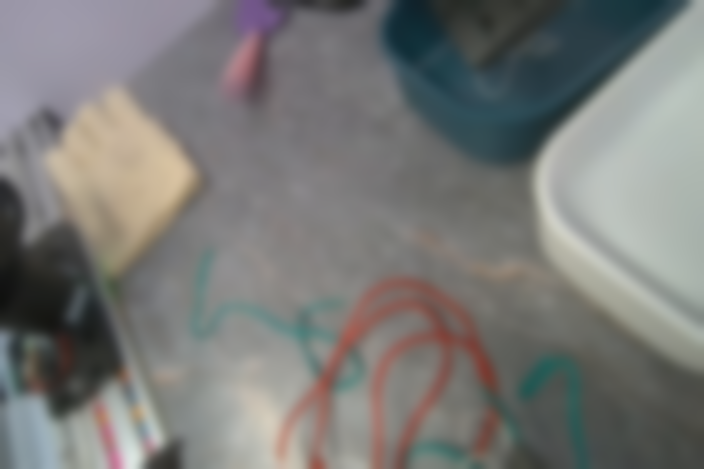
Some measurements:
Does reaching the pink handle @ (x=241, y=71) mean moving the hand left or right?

left

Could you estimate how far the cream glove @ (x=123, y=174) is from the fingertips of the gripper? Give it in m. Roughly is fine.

0.42 m

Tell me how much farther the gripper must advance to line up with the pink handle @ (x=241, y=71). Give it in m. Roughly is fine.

0.37 m

